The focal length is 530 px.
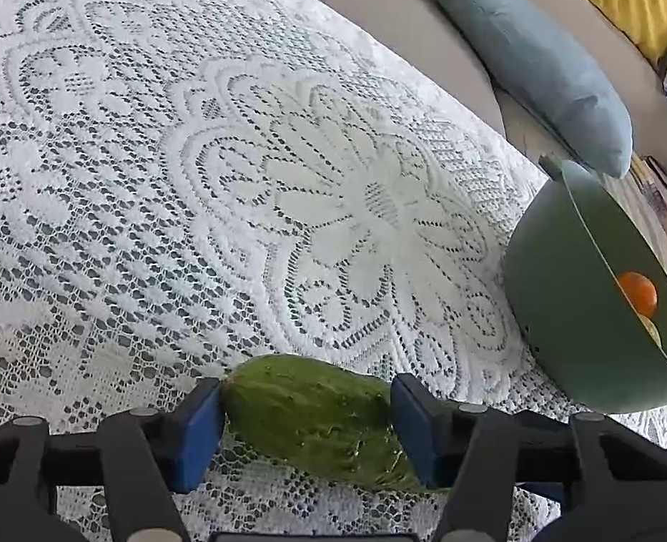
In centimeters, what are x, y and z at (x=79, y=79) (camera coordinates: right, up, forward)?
(-11.6, 8.8, 21.5)

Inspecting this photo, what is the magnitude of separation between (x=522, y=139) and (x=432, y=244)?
483 mm

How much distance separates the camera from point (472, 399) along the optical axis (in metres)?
0.266

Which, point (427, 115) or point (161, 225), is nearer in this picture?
point (161, 225)

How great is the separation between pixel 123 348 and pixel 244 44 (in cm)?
24.5

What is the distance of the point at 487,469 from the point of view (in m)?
0.080

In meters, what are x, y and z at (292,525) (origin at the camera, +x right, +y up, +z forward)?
(-0.013, -0.085, 0.163)

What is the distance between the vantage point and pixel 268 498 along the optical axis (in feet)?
0.539

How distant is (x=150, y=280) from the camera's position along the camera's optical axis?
18.4cm

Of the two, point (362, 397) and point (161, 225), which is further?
point (161, 225)

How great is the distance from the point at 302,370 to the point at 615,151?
762 millimetres

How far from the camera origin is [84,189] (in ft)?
0.613

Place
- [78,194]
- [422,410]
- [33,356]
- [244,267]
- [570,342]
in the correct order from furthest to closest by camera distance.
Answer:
[570,342] > [244,267] > [78,194] > [33,356] > [422,410]

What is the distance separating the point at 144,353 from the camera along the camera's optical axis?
0.547 feet

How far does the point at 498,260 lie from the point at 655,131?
141.0 centimetres

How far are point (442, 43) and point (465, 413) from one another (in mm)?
670

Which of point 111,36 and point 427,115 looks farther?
point 427,115

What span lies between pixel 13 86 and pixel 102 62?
0.054 metres

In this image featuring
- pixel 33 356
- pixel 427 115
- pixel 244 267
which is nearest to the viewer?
pixel 33 356

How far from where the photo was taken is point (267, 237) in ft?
0.777

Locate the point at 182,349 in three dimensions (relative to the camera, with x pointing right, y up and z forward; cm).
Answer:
(-5.2, -2.7, 17.7)

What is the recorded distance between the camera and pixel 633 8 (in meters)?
1.171

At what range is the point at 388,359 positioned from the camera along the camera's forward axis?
0.239m
